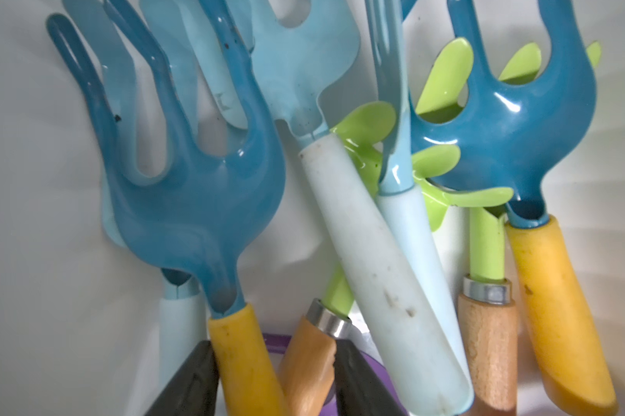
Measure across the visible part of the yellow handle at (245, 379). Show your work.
True size ≈ 1.7 cm
Opposite edges: (223, 387), (274, 371)
Size in pixels = √((274 - 223)² + (387 - 371)²) = 53 px
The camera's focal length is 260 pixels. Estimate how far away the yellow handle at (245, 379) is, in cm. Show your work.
Distance = focal length · true size / size in pixels = 260 · 1.7 / 53 = 8.3 cm
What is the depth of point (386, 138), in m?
0.098
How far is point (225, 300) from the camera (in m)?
0.089
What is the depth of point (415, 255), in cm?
10.2
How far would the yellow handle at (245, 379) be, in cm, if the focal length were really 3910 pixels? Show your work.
Distance = focal length · true size / size in pixels = 3910 · 1.7 / 53 = 125.4 cm
